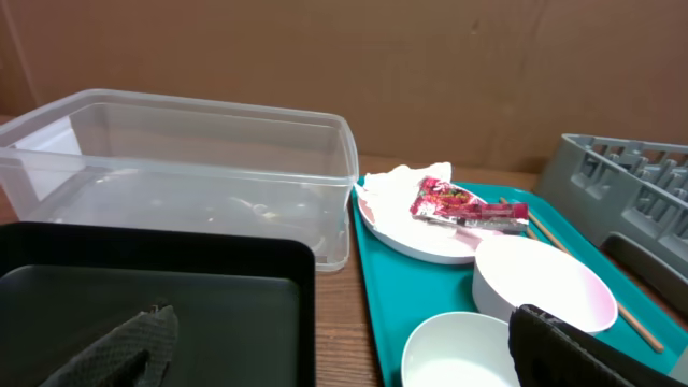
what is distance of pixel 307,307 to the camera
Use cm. 29.4 centimeters
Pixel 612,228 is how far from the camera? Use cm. 45.3 centimeters
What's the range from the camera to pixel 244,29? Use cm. 52.9 centimeters
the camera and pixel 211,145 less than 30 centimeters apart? no
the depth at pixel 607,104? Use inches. 23.9 inches
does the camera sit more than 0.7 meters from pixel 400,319 no
